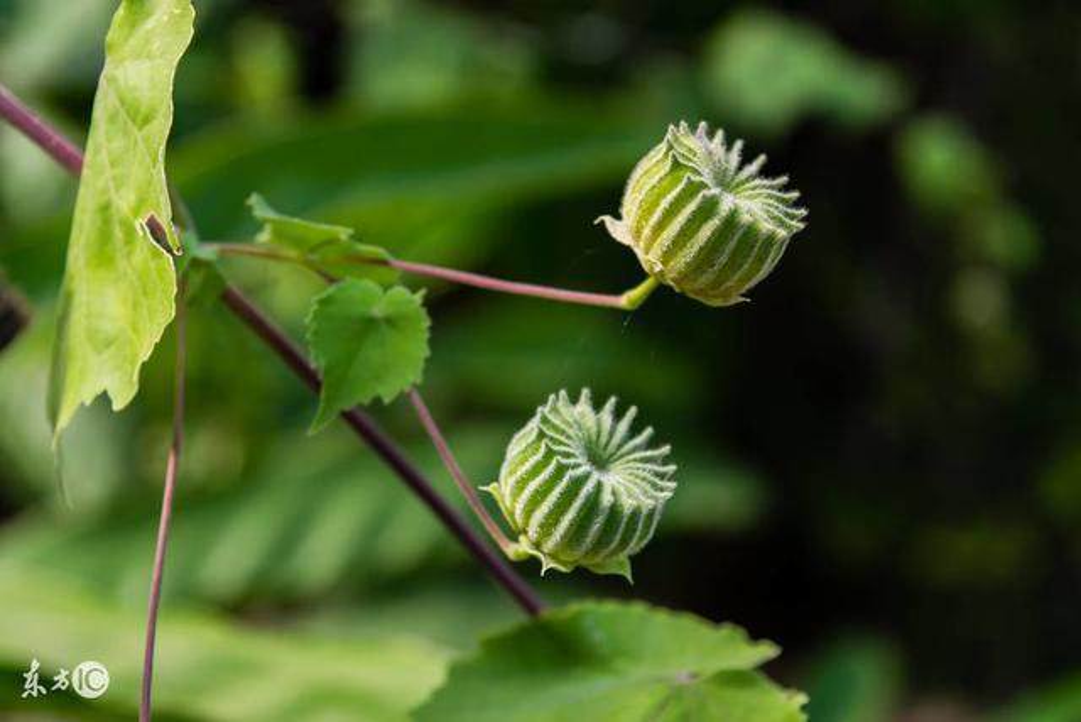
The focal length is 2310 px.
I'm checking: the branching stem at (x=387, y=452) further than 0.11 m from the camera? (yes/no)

yes

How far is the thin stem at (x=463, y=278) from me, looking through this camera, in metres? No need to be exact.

0.25 m

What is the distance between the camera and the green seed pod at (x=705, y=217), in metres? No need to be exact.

0.24 m

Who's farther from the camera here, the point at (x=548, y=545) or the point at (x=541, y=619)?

the point at (x=541, y=619)

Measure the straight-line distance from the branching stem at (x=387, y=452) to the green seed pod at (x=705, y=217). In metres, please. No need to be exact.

0.05 m

